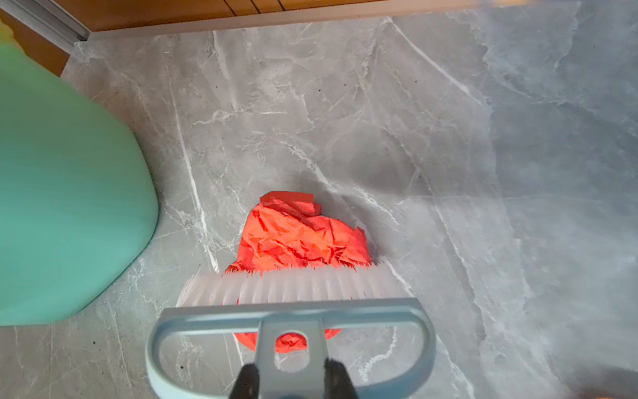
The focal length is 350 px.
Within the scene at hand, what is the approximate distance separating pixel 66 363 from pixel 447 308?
1.186 feet

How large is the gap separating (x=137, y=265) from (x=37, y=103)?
16.2 centimetres

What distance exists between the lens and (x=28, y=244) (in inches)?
9.60

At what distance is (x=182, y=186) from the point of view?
1.139 ft

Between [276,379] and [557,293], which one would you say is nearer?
[276,379]

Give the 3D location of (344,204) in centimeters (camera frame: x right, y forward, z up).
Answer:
(1.8, 27.6, -0.3)

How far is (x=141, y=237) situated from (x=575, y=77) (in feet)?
1.205

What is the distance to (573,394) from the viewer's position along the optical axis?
197mm

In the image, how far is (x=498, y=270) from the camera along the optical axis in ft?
0.739

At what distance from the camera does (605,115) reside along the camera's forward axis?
22.7 cm

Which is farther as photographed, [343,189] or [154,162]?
[154,162]

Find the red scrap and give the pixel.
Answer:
[302, 236]

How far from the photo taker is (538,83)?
24.8 centimetres

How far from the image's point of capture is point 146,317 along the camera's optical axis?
31.7cm

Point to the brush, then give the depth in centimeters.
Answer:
(291,311), 12.2 centimeters

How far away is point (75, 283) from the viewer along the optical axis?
305 mm

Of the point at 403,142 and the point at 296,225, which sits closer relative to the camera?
the point at 296,225

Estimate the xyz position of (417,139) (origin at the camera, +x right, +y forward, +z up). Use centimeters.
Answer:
(7.2, 26.8, 4.3)

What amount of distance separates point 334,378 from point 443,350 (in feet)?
0.528
